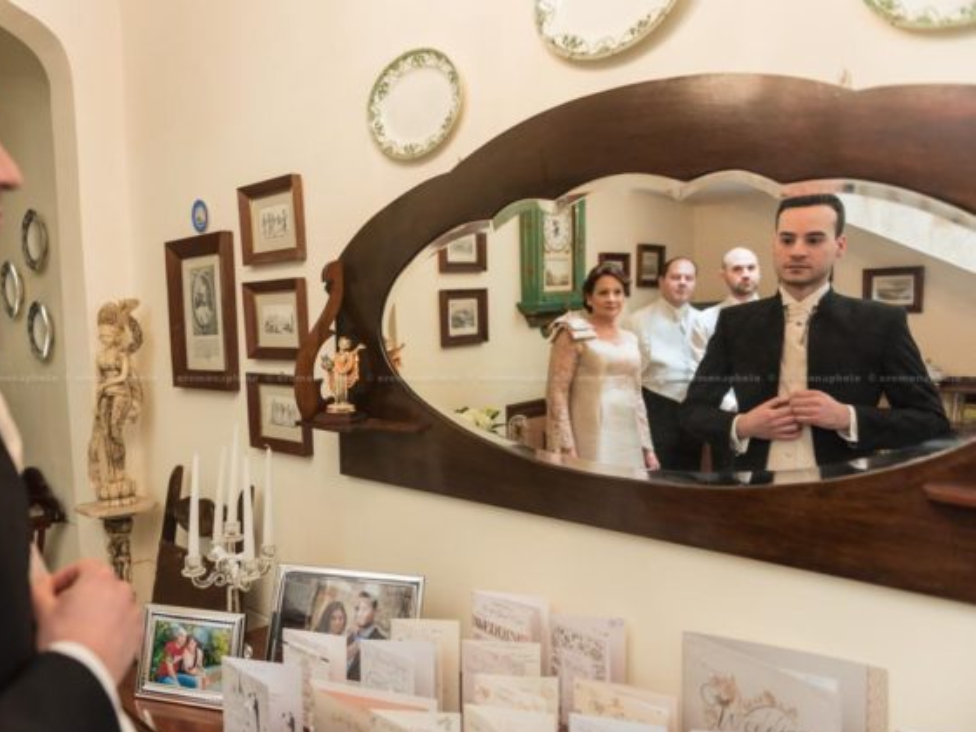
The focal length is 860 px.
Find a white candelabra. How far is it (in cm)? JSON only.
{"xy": [230, 532], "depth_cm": 174.9}
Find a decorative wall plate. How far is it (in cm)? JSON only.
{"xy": [413, 103], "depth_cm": 158.9}
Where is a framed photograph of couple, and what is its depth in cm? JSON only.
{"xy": [340, 602], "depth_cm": 165.1}
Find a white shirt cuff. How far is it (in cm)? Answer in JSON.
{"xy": [103, 682], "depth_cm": 84.0}
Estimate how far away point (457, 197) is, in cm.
149.1
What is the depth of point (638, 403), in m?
1.32
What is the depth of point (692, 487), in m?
1.27
